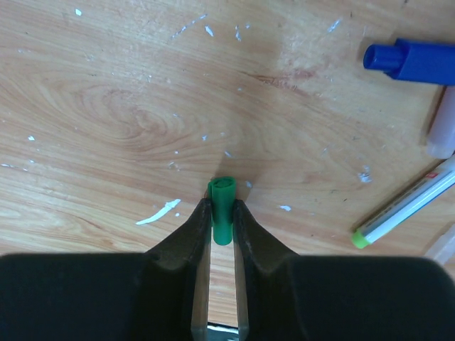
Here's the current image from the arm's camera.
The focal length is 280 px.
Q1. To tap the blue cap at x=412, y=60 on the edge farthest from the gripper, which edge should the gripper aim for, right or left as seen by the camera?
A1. right

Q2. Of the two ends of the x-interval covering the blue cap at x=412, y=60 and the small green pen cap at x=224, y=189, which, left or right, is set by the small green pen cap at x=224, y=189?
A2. left

